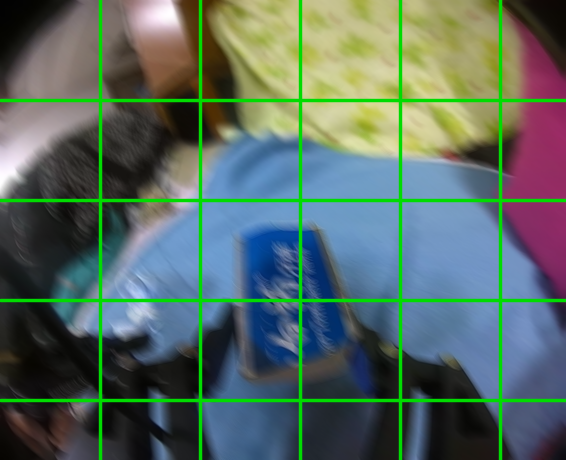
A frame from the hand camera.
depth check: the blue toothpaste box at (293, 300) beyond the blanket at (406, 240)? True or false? False.
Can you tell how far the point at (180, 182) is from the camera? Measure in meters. 0.675
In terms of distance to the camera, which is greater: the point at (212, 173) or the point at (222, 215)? point at (212, 173)
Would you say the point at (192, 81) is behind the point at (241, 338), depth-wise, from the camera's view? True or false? True.
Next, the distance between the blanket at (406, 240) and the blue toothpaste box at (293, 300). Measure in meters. 0.203
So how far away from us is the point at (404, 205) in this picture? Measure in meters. 0.301
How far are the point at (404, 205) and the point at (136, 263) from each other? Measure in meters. 0.541
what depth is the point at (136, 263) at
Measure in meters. 0.404
